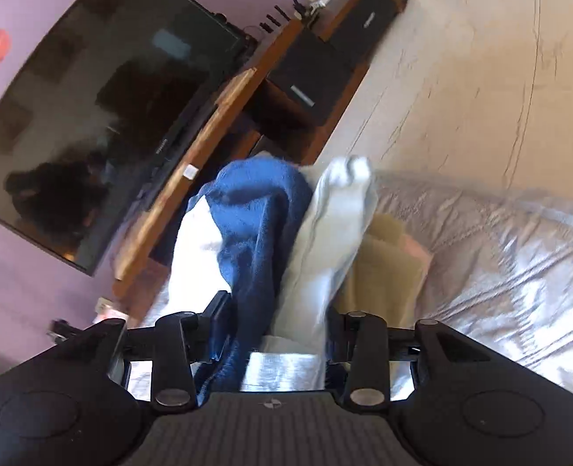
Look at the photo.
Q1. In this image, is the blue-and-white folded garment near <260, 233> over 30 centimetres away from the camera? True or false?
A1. False

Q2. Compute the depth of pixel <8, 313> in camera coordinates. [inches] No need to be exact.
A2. 43

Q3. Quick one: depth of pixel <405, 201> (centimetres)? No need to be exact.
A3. 26

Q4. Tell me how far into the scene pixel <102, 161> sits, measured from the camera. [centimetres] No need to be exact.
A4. 99

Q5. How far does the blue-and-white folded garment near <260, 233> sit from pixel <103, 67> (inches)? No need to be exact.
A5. 45

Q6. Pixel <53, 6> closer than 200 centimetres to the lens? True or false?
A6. True

